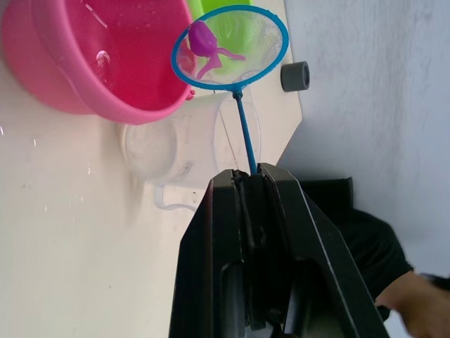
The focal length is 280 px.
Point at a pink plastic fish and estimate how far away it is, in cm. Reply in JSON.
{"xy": [202, 39], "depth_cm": 18.1}
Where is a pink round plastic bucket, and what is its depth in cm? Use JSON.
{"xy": [50, 44], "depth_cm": 13.3}
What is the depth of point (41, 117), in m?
0.19
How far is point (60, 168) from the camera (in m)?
0.21
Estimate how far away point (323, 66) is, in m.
0.70
